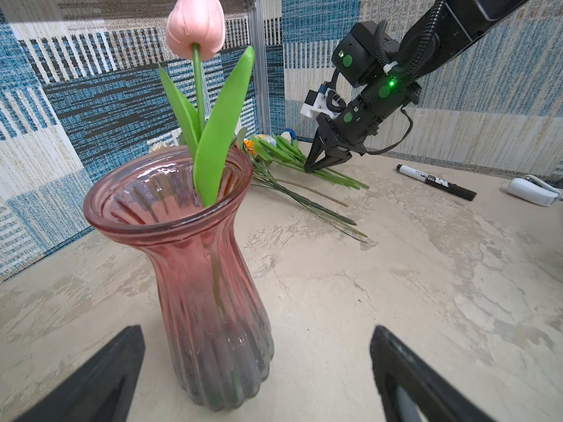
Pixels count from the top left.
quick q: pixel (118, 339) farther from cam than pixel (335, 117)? no
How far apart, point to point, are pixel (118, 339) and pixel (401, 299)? 32.3 centimetres
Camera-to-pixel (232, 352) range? 18.8 centimetres
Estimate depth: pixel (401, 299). 31.9 centimetres
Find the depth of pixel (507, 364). 26.3 centimetres
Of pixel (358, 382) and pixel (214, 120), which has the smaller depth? pixel (214, 120)
